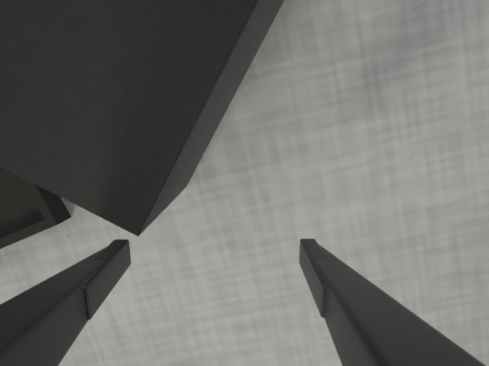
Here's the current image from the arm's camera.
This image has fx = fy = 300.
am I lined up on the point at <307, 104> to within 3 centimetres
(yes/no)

No

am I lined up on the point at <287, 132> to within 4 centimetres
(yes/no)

No

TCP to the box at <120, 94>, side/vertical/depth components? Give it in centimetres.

2.8 centimetres to the left, 6.1 centimetres up and 1.4 centimetres back in the hand's frame.

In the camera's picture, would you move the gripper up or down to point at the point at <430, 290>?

That's a move down.

